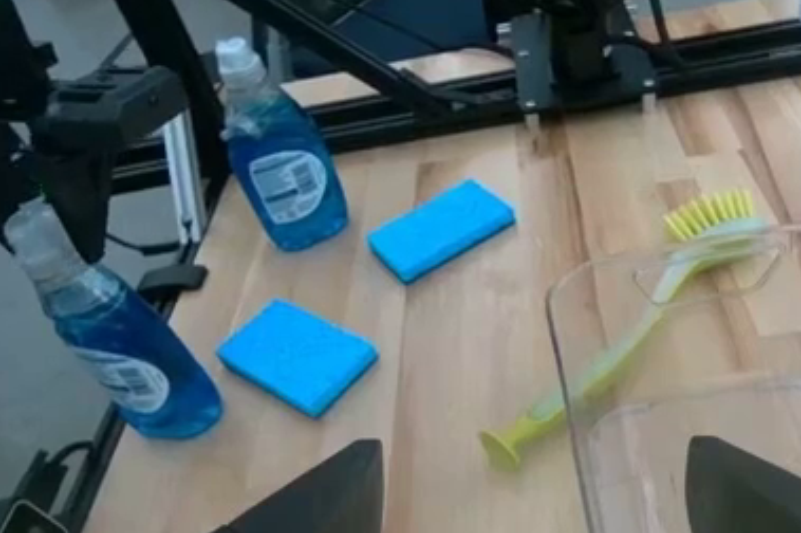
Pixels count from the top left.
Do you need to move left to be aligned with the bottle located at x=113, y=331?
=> Yes
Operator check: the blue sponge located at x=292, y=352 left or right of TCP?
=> left
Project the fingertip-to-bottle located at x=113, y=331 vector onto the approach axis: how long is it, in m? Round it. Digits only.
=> 0.27
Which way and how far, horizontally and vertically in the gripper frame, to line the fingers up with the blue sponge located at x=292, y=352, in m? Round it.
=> 0.14 left / 0.11 down
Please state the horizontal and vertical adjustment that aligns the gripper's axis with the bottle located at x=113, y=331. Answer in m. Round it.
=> 0.22 left / 0.07 down
